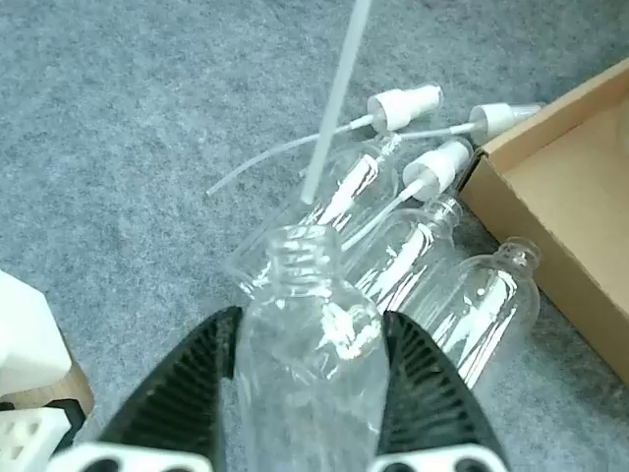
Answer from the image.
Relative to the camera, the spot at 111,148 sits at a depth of 25.7 centimeters.
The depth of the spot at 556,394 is 20.6 centimeters.
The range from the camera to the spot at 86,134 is 26.0 centimeters.
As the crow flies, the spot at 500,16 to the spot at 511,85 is 6.2 centimeters.
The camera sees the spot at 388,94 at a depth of 25.1 centimeters.
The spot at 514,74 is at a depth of 28.7 centimeters.
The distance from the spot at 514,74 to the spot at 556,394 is 19.6 centimeters.
